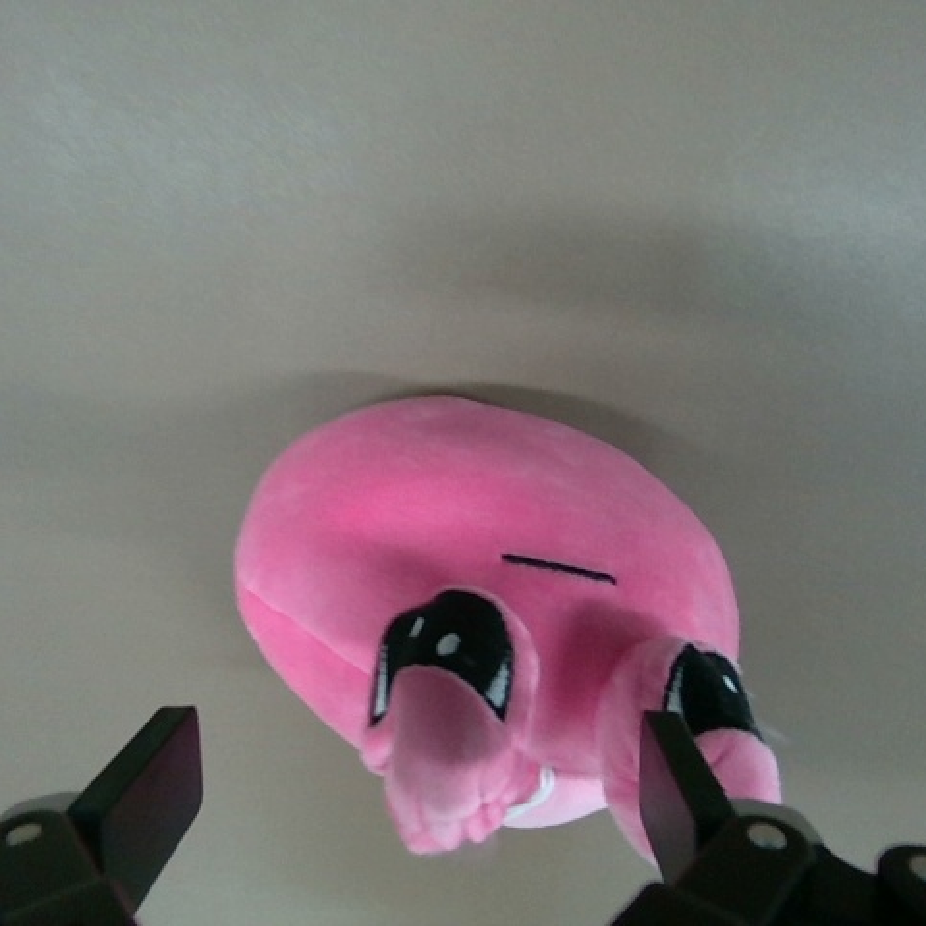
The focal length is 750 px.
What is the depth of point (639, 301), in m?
0.31
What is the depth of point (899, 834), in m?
0.41
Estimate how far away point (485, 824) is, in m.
0.18
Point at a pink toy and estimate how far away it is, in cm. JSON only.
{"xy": [471, 583], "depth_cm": 22.1}
